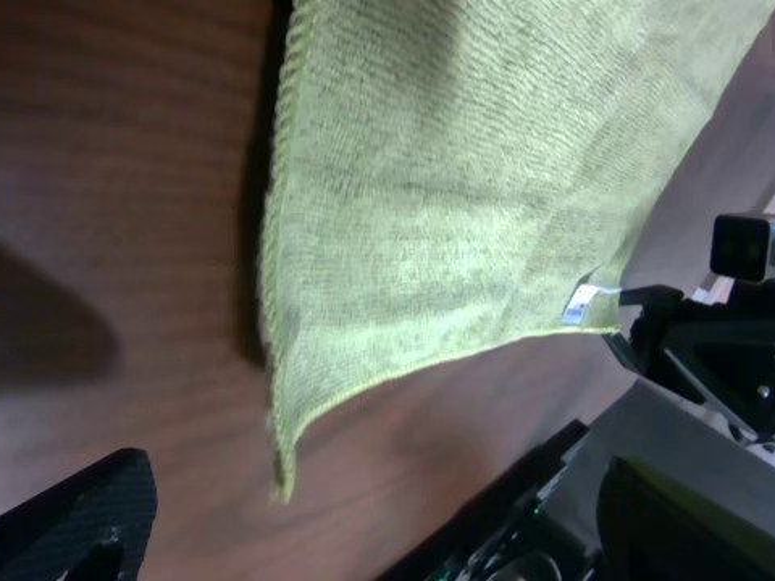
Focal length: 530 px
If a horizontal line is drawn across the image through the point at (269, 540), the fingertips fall above it.
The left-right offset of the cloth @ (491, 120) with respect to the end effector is 0.034 m right.
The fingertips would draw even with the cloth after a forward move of 0.081 m.
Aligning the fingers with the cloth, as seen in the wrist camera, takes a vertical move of 0.051 m up.
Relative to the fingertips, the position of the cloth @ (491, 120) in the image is higher.
